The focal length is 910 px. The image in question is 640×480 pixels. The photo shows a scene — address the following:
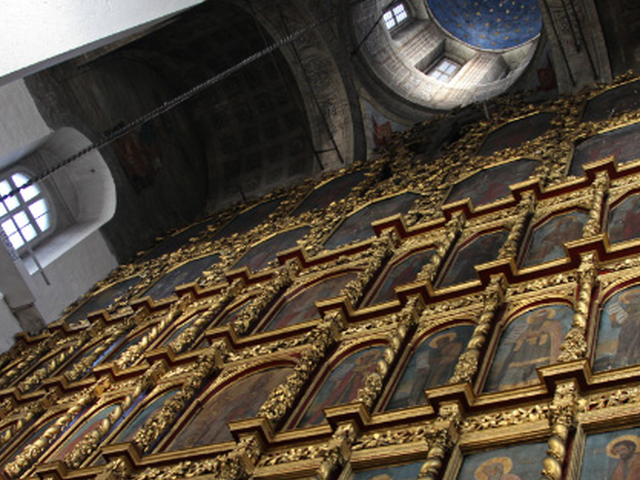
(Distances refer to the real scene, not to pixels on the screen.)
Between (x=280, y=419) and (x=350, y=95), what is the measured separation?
42.2ft

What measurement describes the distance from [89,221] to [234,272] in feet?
23.5

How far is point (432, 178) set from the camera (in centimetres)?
1589

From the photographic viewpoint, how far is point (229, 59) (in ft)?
73.0

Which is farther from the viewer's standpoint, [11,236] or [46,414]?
[11,236]

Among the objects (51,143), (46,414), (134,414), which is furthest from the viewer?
(51,143)

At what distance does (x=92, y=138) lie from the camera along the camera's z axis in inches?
843

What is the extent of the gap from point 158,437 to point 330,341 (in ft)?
7.59

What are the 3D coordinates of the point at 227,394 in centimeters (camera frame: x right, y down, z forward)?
(-113, 191, 1114)

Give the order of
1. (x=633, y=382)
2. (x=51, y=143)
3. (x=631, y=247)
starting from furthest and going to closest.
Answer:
(x=51, y=143), (x=631, y=247), (x=633, y=382)

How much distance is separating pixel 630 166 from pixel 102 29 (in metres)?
7.42

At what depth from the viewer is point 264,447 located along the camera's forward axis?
30.0 feet

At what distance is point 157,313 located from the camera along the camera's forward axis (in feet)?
53.2

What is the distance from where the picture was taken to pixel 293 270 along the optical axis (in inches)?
571

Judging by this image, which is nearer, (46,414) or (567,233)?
(567,233)

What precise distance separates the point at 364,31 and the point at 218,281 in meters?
8.84

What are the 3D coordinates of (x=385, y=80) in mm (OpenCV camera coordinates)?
(1581, -3776, 22032)

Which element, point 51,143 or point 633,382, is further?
point 51,143

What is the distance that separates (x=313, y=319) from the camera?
11888mm

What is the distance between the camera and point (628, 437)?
6755 millimetres

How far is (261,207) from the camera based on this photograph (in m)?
20.0

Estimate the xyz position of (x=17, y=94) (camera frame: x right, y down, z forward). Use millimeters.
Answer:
(-6401, -3064, 19927)

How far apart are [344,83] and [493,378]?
45.0 feet
